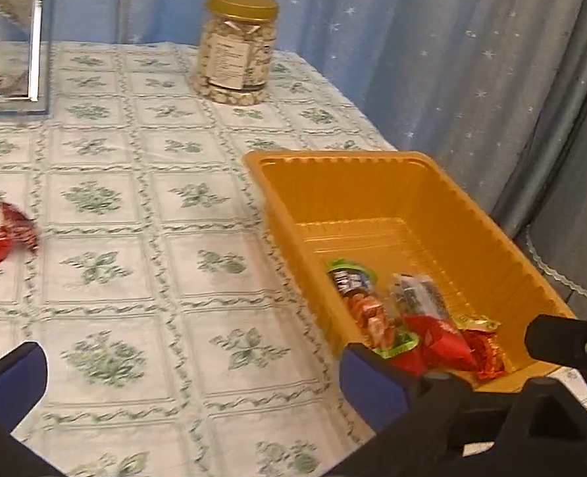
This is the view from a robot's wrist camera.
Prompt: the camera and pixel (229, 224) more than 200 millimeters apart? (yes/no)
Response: yes

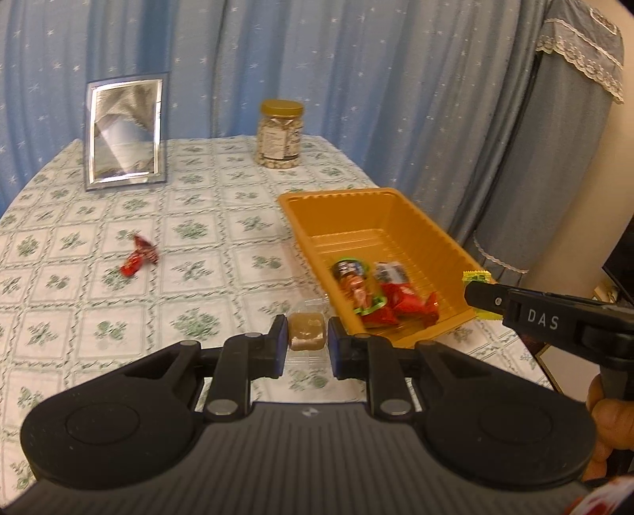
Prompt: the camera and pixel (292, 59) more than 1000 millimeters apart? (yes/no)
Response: no

